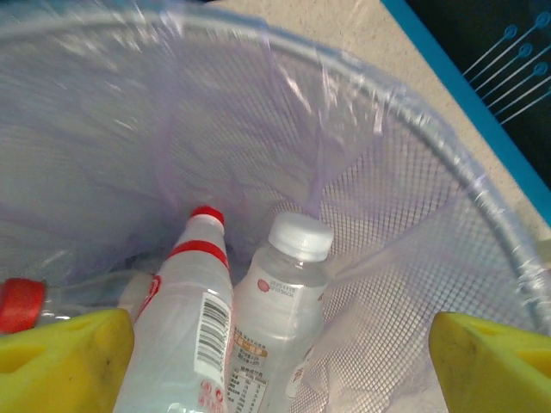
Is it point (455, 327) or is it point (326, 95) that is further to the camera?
point (326, 95)

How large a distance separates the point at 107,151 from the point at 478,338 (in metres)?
0.166

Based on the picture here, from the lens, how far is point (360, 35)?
1.822 feet

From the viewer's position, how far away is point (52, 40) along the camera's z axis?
0.114 meters

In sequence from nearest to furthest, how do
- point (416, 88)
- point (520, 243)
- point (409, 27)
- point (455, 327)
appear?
1. point (455, 327)
2. point (520, 243)
3. point (416, 88)
4. point (409, 27)

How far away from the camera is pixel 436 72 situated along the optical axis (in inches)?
23.04

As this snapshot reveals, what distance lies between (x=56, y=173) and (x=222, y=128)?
8.2 cm

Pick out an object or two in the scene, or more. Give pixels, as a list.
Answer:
- white-capped bottle (277, 301)

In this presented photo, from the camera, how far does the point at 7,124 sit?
125 millimetres

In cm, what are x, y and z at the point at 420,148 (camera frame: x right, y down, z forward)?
(6.0, -2.4, 13.9)

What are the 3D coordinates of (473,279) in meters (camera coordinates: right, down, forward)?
(0.086, 0.032, 0.145)

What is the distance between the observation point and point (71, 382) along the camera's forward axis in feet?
0.224

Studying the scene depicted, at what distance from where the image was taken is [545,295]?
0.405ft

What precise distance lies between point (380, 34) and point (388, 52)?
0.127 feet

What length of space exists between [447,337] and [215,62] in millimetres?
126

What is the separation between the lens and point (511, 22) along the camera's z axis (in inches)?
19.88

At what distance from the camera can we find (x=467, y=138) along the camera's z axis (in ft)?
1.766
